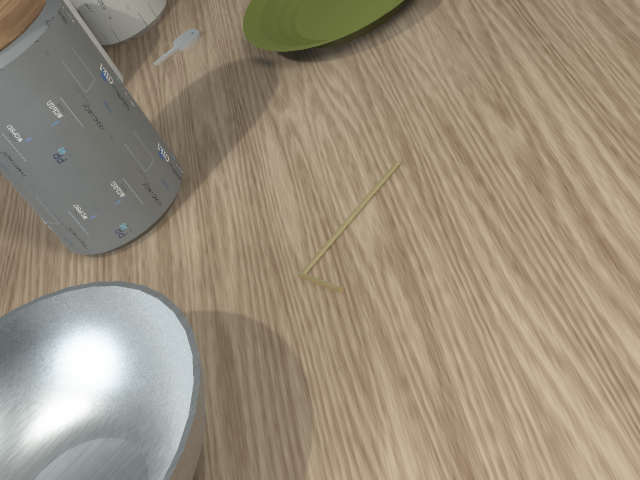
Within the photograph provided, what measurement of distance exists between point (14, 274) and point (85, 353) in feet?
0.508

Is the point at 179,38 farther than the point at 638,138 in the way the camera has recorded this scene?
Yes

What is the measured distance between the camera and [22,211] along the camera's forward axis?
66.5 cm

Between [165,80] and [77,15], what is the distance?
77 millimetres

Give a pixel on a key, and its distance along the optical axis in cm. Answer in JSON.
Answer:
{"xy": [181, 44], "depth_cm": 72.7}

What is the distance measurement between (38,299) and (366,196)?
17.0cm

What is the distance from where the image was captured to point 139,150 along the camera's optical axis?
1.829 feet

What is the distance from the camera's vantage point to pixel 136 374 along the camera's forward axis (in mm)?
468

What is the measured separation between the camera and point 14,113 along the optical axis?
509mm

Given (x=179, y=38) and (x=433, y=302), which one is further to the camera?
(x=179, y=38)

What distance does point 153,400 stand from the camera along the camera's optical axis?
458 millimetres

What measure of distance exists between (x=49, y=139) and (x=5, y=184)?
7.83 inches

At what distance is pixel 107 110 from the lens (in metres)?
0.538

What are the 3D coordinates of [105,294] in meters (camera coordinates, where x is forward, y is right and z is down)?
(0.466, -0.101, 0.026)

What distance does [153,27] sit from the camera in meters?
0.778

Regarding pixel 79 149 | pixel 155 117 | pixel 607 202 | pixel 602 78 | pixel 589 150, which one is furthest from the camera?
pixel 155 117

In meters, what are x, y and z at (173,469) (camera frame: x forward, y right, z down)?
(0.362, -0.054, 0.084)

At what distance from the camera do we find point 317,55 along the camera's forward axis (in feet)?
2.082
